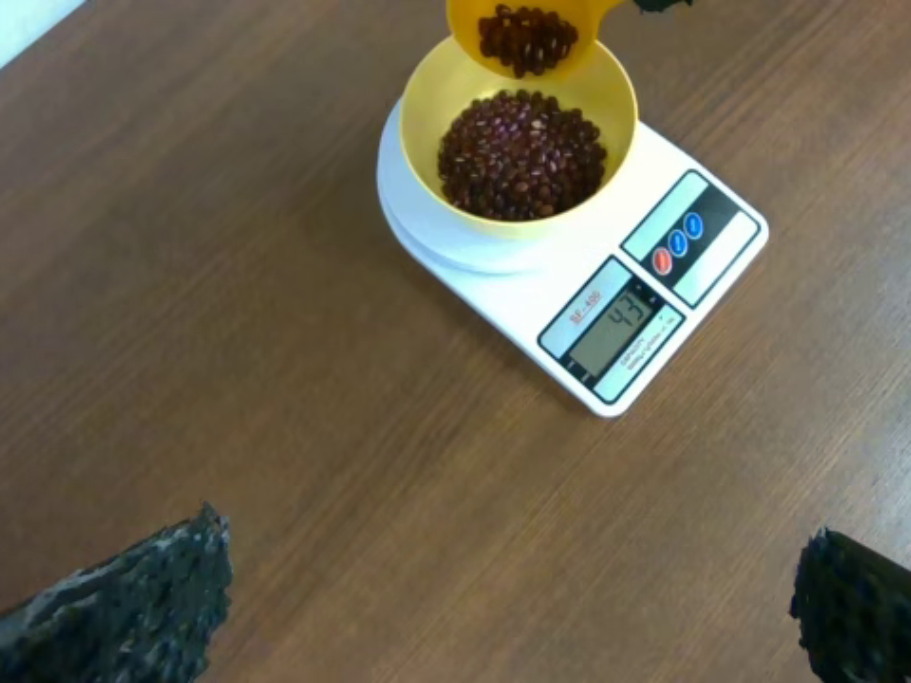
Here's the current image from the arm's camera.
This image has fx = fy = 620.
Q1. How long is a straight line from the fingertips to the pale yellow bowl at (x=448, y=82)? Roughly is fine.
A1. around 30 centimetres

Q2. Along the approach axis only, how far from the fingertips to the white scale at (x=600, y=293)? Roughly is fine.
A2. around 25 centimetres

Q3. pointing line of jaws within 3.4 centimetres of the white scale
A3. nope

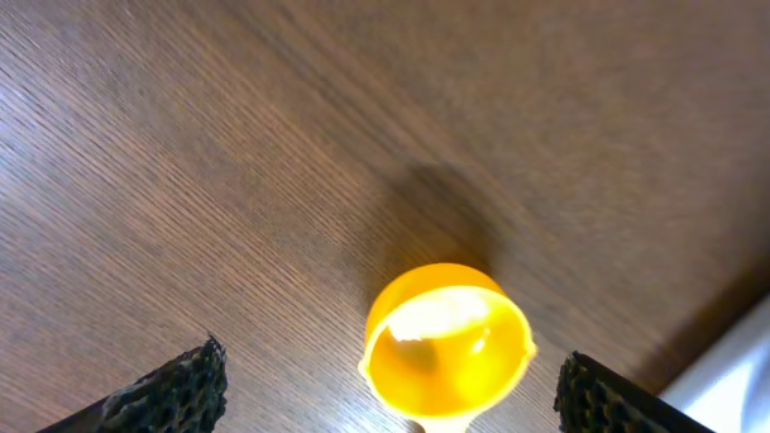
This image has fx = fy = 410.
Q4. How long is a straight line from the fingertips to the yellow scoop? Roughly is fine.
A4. around 10 centimetres

